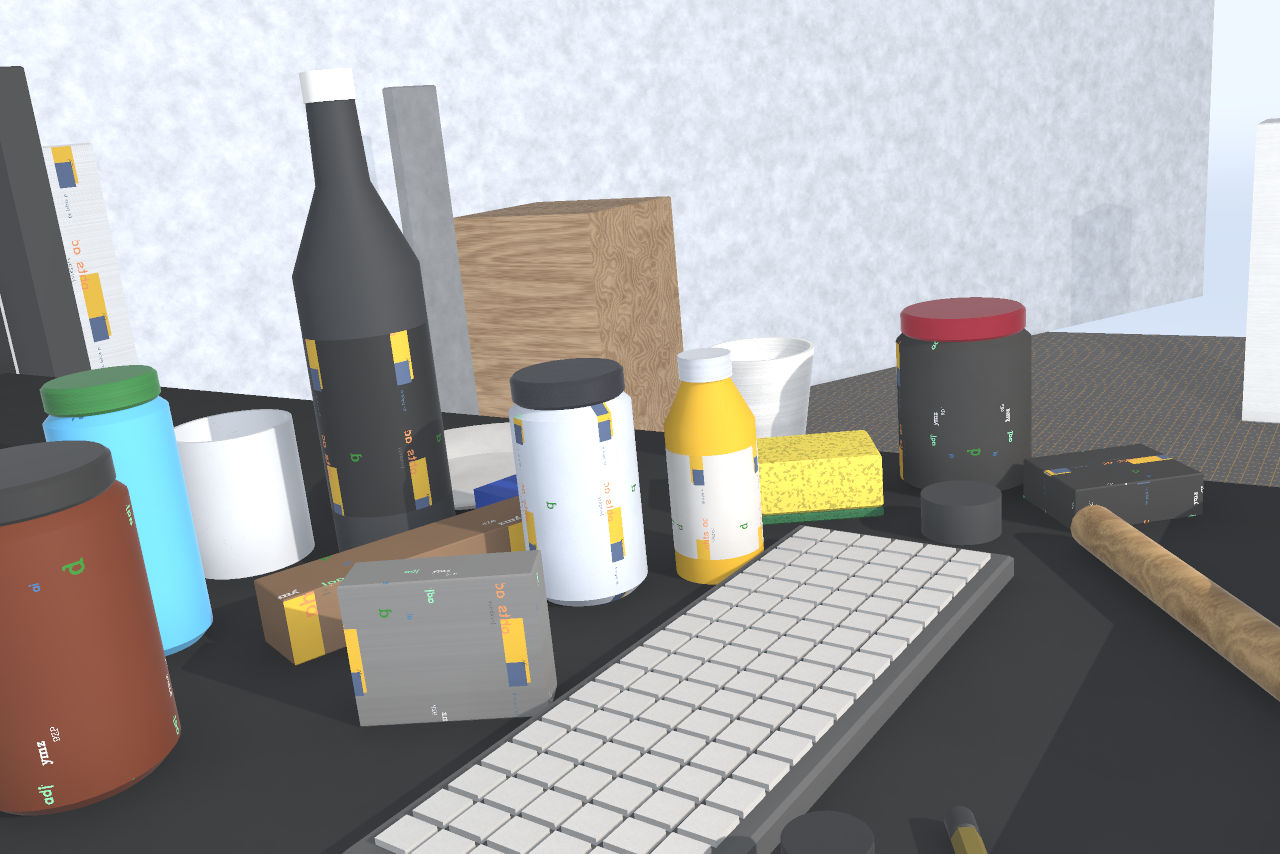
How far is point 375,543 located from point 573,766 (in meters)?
0.250

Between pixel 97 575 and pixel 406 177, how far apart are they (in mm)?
2472

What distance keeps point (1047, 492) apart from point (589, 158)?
3240 mm

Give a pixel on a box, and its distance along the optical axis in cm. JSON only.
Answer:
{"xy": [1114, 484], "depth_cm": 67.2}

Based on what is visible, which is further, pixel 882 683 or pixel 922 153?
pixel 922 153

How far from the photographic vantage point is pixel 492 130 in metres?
3.609

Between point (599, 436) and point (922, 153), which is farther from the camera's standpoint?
point (922, 153)

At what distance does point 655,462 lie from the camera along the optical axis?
88.7 centimetres

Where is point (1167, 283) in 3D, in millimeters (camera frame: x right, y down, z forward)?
(2404, -654, 5228)

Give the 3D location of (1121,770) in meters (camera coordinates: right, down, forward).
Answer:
(0.187, 0.133, 0.445)

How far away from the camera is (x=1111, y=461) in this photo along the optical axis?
711 mm

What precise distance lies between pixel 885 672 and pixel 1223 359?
4.238m

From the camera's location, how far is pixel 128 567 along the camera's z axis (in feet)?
1.608

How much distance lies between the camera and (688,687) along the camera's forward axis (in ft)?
1.656

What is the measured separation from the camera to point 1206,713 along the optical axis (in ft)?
1.568

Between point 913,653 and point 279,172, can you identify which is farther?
point 279,172

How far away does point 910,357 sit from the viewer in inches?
29.10

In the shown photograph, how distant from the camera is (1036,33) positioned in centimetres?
457.6
